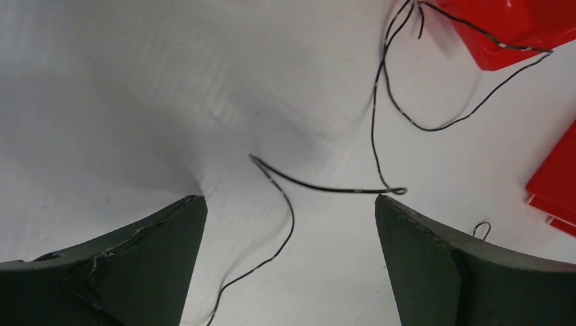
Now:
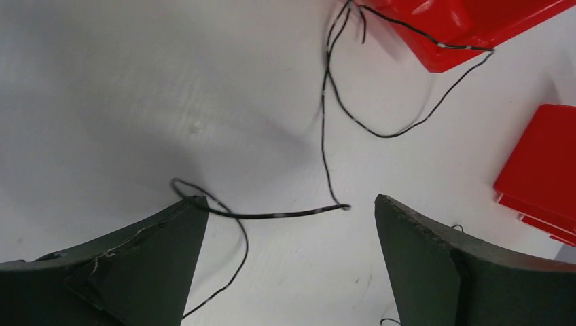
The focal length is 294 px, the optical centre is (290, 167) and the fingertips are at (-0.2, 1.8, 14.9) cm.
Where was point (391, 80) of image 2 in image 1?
[440, 76]
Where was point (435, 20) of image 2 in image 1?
[499, 20]
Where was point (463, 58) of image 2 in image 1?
[519, 58]
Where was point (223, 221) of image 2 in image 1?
[272, 197]
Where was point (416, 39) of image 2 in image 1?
[474, 37]
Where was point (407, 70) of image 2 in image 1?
[456, 66]
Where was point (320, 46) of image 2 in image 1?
[379, 39]
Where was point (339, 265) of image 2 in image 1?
[373, 249]
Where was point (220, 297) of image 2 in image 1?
[265, 267]
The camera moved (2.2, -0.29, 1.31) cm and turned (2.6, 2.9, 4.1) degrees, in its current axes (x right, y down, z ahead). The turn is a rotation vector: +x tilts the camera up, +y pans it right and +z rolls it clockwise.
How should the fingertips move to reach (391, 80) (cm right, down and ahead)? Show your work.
In image 1: (440, 76)
Lens distortion: small
With the camera's turn undone = (440, 76) rotated by (-2.6, -2.9, -4.1) degrees = (414, 83)
Parallax in x = 414 - 391 = 23 px
Pixels from centre = 414 - 290 = 124 px
Depth = (focal length * move right - pixels from centre * move ahead) / parallax = (294 * 2.2 - 124 * 1.31) / 23 = (646.8 - 162.44) / 23 = 484.36 / 23 = 21.1 cm
Right of the camera = (x - centre x) * depth / focal length = (391 - 290) * 21.1 / 294 = 7.2 cm
Down from the camera = (y - centre y) * depth / focal length = (80 - 167) * 21.1 / 294 = -6.2 cm
From the fingertips = (right, down, depth) - fingertips = (7.2, -6.2, 21.1) - (-0.2, 1.8, 14.9) = (7.4, -8.0, 6.2) cm
Between the fingers? no
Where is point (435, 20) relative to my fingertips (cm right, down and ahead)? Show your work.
In image 1: (499, 20)
Lens distortion: small
With the camera's turn undone = (499, 20) rotated by (-2.6, -2.9, -4.1) degrees = (463, 28)
Parallax in x = 463 - 435 = 28 px
Pixels from centre = 463 - 290 = 173 px
Depth = (focal length * move right - pixels from centre * move ahead) / parallax = (294 * 2.2 - 173 * 1.31) / 28 = (646.8 - 226.63) / 28 = 420.17 / 28 = 15.0 cm
Right of the camera: about 7.6 cm
Down from the camera: about -7.7 cm
From the fingertips = (right, down, depth) - fingertips = (7.6, -7.7, 15.0) - (-0.2, 1.8, 14.9) = (7.8, -9.5, 0.1) cm
Between the fingers? no
